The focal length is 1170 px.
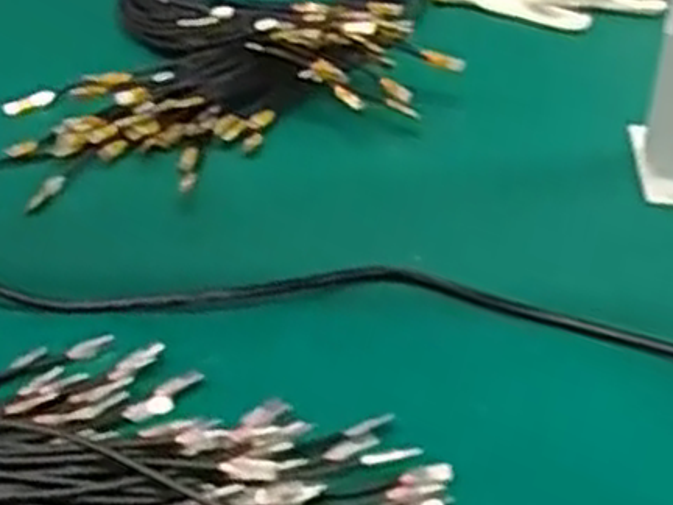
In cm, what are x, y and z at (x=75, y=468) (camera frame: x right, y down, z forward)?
(-11.7, 9.7, 52.4)

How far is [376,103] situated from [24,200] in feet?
0.82

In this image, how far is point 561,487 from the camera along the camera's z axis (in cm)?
53.7

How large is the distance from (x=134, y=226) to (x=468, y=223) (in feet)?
0.69

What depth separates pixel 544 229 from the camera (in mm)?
733

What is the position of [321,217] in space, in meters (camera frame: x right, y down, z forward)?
(-0.010, -0.022, 0.742)

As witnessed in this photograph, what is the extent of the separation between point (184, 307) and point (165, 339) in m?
0.03

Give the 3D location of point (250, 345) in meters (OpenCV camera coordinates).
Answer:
(-0.045, 0.048, 0.609)

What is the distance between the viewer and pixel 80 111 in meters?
0.85

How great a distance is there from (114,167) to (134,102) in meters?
0.06

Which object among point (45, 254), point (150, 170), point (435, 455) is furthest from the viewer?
point (150, 170)

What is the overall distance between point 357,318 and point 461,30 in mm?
410

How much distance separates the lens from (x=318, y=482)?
522 mm

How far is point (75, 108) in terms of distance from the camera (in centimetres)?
84.9

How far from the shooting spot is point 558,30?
966 millimetres

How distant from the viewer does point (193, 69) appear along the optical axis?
0.86 metres

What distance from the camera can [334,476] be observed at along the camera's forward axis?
0.53 metres

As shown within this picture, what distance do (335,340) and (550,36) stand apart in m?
0.43

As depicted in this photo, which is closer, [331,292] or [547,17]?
[331,292]

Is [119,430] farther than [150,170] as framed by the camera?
No

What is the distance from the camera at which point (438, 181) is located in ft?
2.53

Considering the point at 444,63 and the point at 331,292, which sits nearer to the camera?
the point at 331,292

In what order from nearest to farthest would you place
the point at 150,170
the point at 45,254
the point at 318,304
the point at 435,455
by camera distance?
the point at 435,455 → the point at 318,304 → the point at 45,254 → the point at 150,170
